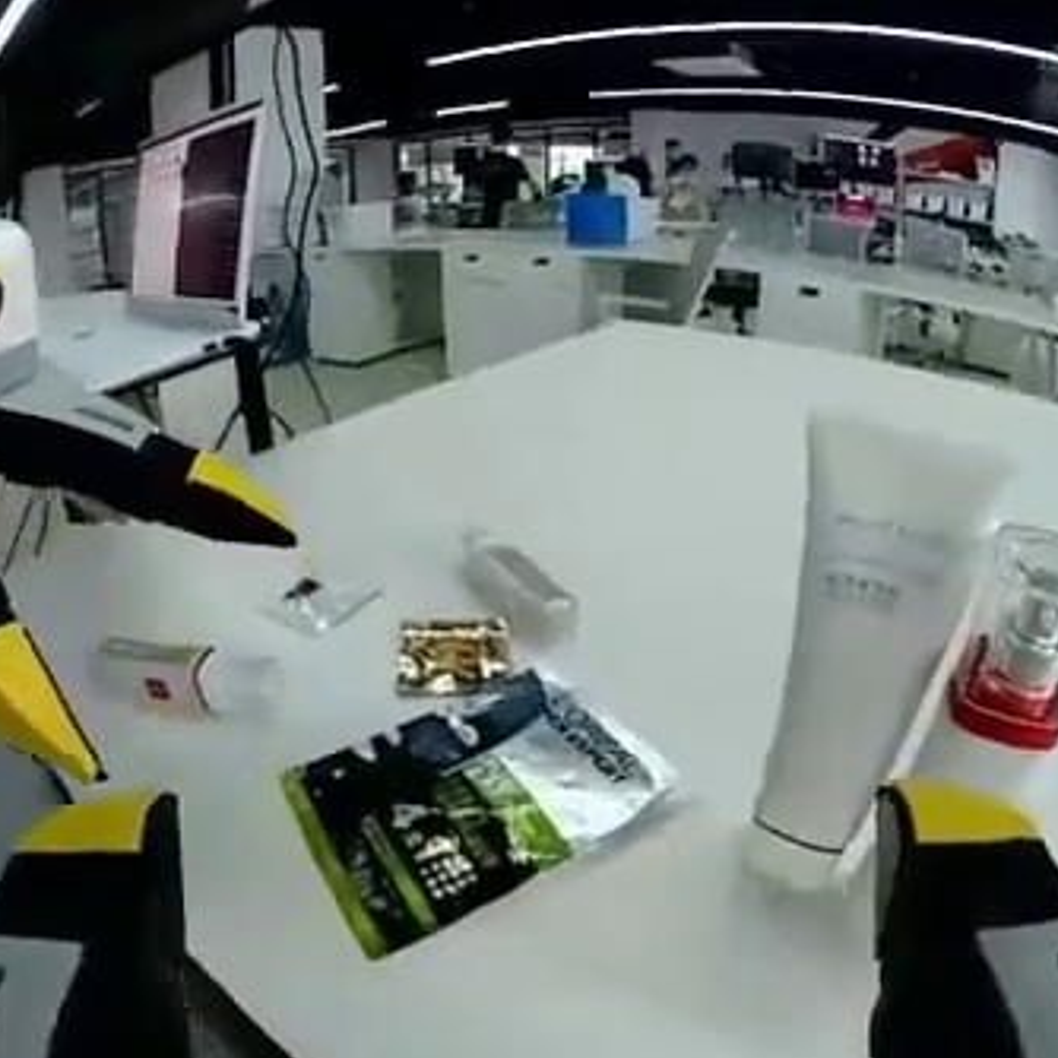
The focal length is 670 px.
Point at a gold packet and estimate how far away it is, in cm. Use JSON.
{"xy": [454, 660], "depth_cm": 36.6}
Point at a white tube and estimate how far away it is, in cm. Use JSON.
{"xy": [856, 644], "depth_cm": 17.5}
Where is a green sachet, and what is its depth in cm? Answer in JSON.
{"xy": [476, 803], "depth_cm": 26.9}
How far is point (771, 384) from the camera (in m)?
0.856
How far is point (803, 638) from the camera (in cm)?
18.9
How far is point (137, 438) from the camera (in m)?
0.215
